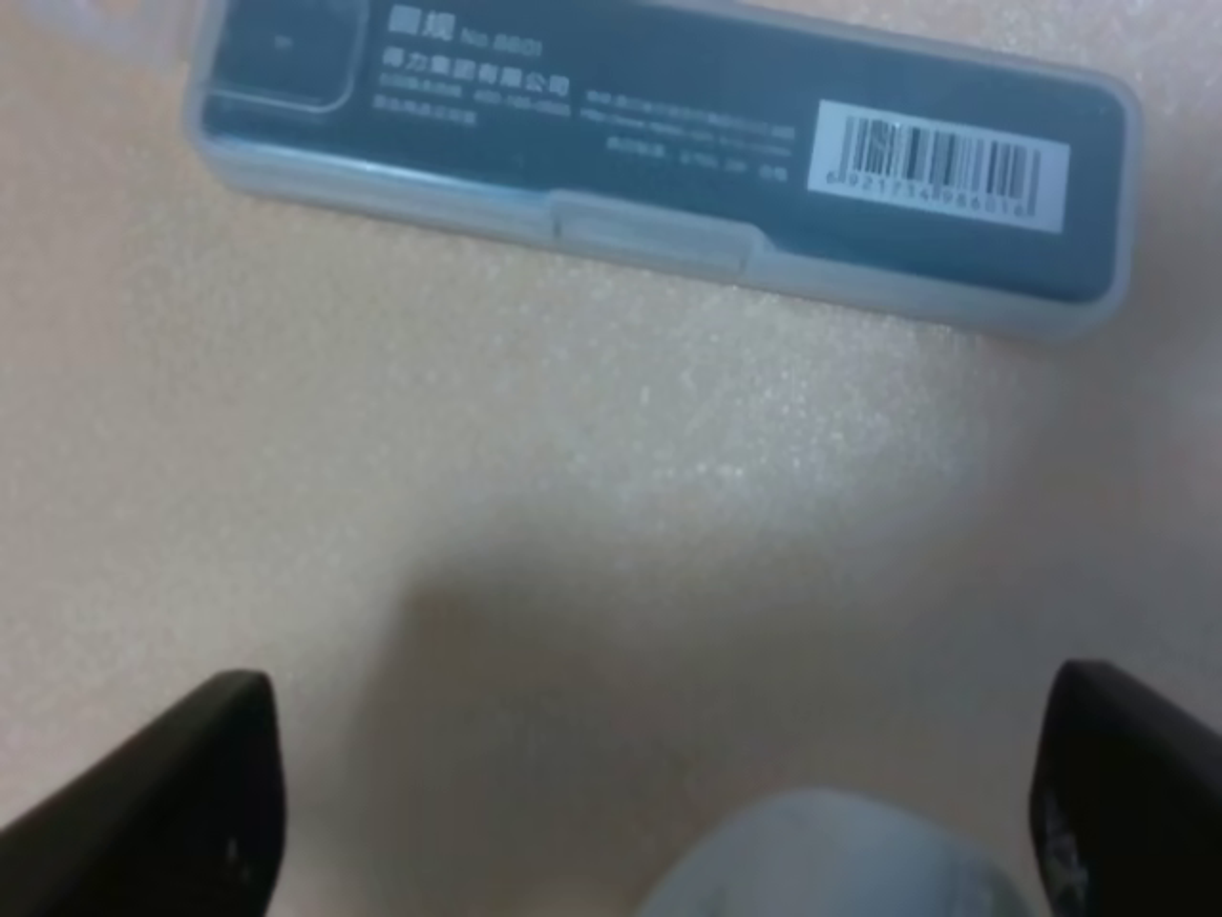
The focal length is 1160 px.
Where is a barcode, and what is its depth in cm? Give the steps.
Position in the image: (884, 157)
Edge pixels: (815, 145), (1065, 188)
Size in pixels = √((1065 - 815)² + (188 - 145)²) = 254 px
Actual size ≈ 3.0 cm
Distance from the camera = focal length · actual size / size in pixels = 1160 · 3.0 / 254 = 13.7 cm
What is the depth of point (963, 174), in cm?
14.1
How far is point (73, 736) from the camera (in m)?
0.134
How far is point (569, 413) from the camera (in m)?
0.145
